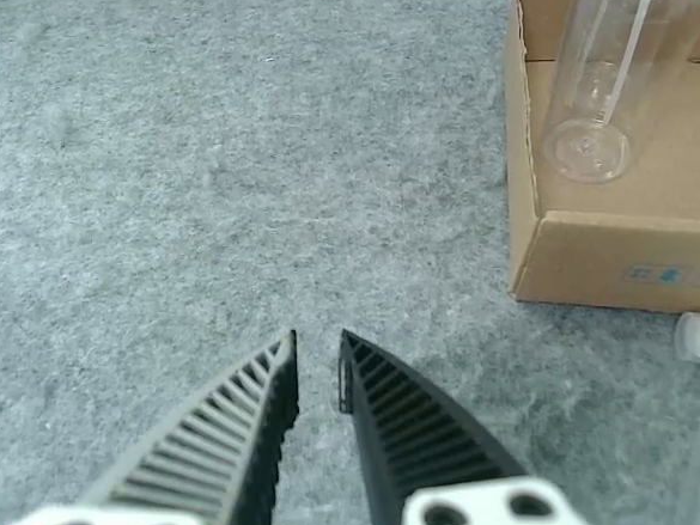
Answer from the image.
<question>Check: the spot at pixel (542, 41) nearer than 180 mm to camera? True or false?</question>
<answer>False</answer>
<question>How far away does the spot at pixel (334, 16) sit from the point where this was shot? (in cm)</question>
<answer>About 33.7 cm</answer>
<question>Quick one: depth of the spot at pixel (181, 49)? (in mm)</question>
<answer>About 335 mm</answer>
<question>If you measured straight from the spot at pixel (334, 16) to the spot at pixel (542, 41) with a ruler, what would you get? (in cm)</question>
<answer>About 12.9 cm</answer>
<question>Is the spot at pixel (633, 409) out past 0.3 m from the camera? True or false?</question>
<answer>False</answer>
